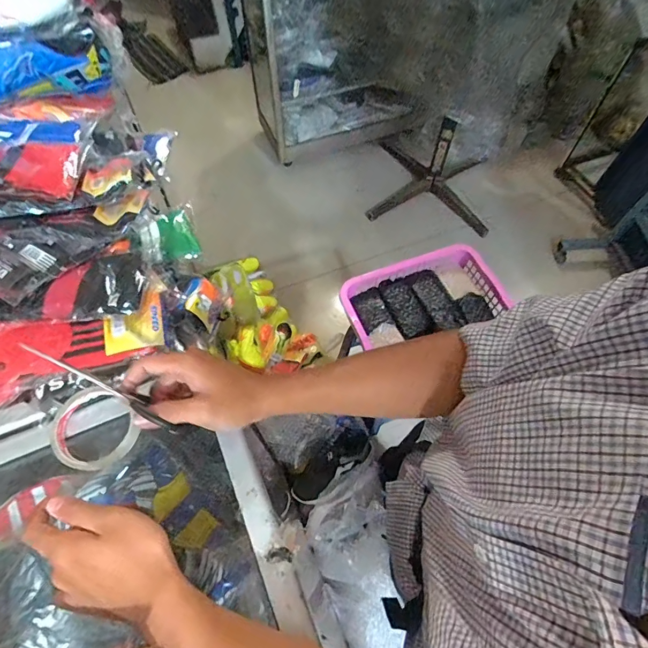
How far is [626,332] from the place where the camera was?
0.254 meters

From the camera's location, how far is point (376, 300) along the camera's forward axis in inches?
43.61

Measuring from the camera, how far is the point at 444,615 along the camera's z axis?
300 millimetres

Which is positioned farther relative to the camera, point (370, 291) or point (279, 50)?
point (279, 50)

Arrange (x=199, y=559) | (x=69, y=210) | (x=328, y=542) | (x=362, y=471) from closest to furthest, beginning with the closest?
(x=199, y=559)
(x=69, y=210)
(x=328, y=542)
(x=362, y=471)

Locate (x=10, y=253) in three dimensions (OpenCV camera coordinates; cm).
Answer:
(-37.5, -8.4, 48.2)

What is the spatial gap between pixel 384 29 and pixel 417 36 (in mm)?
153

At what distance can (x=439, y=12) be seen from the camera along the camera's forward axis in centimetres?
146.1

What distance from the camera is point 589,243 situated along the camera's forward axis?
1.810 metres

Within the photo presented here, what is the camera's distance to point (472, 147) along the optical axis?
2.122 meters

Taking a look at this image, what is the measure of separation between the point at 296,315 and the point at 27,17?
1510 mm

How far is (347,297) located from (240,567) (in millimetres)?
760

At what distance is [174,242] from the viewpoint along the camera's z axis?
562 mm

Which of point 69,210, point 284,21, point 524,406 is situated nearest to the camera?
point 524,406

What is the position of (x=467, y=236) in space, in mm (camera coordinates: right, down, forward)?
(716, -436, 2004)

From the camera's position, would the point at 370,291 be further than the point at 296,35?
No

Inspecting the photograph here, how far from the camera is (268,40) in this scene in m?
1.731

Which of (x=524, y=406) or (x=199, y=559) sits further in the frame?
(x=199, y=559)

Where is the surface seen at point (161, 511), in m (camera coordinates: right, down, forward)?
(-0.187, 0.216, 0.462)

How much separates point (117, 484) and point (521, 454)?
43.8 cm

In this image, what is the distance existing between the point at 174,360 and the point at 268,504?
0.580 feet

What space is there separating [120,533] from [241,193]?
212.8 cm

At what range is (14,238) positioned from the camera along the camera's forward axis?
49.9cm
